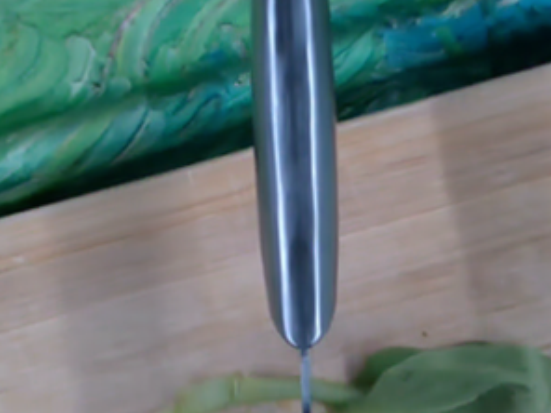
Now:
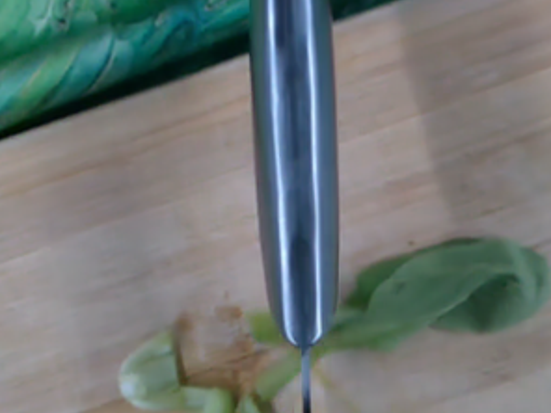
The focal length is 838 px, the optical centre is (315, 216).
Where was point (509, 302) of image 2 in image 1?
[518, 409]
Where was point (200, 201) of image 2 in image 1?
[218, 278]
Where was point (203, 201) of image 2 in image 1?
[222, 278]
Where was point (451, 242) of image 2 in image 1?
[464, 343]
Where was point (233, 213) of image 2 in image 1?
[250, 291]
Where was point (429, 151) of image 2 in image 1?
[444, 244]
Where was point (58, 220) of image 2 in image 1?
[79, 287]
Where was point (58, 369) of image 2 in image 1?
out of view
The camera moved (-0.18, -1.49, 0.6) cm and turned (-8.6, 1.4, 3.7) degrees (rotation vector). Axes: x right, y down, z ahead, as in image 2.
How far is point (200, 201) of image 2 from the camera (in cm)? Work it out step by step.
In image 1: (218, 278)
Lens distortion: small
With the camera's turn undone = (218, 278) rotated by (8.6, -1.4, -3.7) degrees = (197, 159)
Shift in y = 159 − 201 = -42 px
Pixels from centre = 159 − 216 = -57 px
Depth = (focal length × move down − pixels from centre × move ahead) ÷ shift = (838 × (-1.49) − (-57) × 0.6) ÷ (-42) = (-1248.62 − (-34.2)) ÷ (-42) = -1214.42 ÷ (-42) = 28.9 cm
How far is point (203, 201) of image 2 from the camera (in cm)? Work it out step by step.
In image 1: (222, 278)
Lens distortion: small
With the camera's turn undone = (222, 278) rotated by (8.6, -1.4, -3.7) degrees = (201, 159)
Shift in y = 159 − 201 = -42 px
Pixels from centre = 159 − 216 = -57 px
Depth = (focal length × move down − pixels from centre × move ahead) ÷ shift = (838 × (-1.49) − (-57) × 0.6) ÷ (-42) = (-1248.62 − (-34.2)) ÷ (-42) = -1214.42 ÷ (-42) = 28.9 cm
